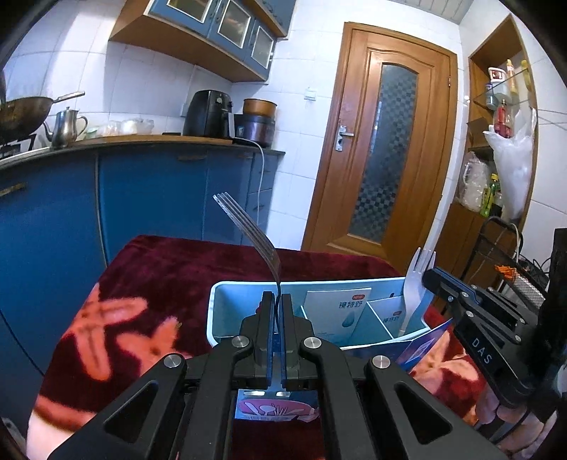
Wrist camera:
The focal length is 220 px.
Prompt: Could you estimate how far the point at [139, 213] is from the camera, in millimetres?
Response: About 555 millimetres

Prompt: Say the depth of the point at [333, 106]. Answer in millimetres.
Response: About 1221 millimetres

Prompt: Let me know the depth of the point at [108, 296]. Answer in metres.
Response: About 0.221 metres

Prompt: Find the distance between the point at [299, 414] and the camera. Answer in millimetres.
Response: About 130 millimetres

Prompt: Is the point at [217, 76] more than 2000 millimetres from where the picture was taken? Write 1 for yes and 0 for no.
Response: 0

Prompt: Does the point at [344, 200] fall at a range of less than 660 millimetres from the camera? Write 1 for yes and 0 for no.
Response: 0

